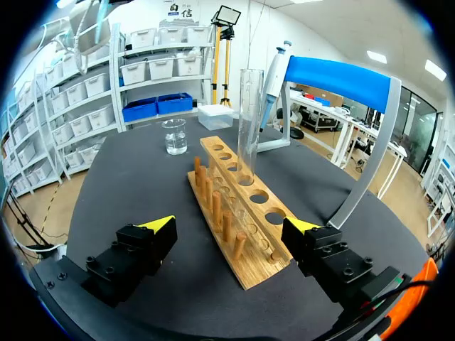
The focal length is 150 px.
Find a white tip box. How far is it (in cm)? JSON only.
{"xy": [215, 116], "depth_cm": 51.0}
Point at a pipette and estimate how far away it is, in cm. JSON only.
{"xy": [274, 79], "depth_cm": 27.0}
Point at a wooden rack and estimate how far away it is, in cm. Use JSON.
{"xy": [238, 214], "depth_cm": 22.0}
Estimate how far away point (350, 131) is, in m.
1.241
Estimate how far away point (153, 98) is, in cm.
176.4
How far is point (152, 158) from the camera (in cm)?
36.8
